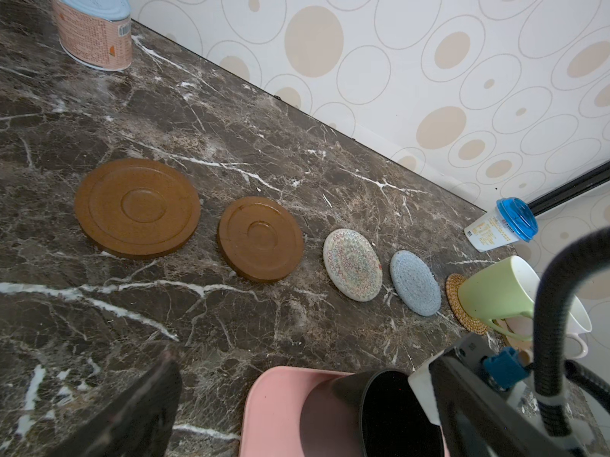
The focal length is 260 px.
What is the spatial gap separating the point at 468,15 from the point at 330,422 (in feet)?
1.905

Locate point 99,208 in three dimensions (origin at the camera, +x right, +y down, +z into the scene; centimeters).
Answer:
(-19.5, -1.8, 24.4)

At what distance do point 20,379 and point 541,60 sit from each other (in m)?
0.800

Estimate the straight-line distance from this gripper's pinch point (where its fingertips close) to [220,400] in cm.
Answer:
17.8

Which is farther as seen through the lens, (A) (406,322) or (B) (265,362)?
(A) (406,322)

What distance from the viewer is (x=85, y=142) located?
27.6 centimetres

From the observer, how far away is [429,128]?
0.585 metres

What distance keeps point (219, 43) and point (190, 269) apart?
1.308ft

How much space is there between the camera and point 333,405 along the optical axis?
20.4cm

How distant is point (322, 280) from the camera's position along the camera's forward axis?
344 mm

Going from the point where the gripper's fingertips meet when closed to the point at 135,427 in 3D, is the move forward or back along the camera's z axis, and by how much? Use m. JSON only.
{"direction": "back", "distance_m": 0.024}

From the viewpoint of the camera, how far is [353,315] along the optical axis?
0.341 meters

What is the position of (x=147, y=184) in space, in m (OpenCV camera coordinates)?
(-0.170, -0.045, 0.278)

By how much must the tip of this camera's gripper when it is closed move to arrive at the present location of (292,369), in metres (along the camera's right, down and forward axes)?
(-0.013, 0.081, 0.161)

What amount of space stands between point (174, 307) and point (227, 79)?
368 millimetres

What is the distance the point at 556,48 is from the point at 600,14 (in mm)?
59

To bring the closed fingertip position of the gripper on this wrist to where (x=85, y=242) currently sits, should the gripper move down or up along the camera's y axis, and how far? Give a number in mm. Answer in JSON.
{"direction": "up", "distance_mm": 38}

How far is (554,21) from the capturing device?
1.392 feet

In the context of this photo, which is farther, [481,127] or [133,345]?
[481,127]

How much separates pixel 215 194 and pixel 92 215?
12.4cm

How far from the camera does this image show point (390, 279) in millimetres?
408

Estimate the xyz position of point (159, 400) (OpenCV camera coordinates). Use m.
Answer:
(-0.046, 0.051, 0.081)

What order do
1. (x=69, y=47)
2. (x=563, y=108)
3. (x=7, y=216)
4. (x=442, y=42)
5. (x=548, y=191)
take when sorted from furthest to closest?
(x=548, y=191) > (x=563, y=108) > (x=442, y=42) > (x=69, y=47) > (x=7, y=216)

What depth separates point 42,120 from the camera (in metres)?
0.265

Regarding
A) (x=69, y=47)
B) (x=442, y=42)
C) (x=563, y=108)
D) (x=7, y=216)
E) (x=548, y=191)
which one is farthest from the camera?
(x=548, y=191)

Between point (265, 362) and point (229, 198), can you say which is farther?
point (229, 198)

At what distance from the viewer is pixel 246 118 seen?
41.9cm
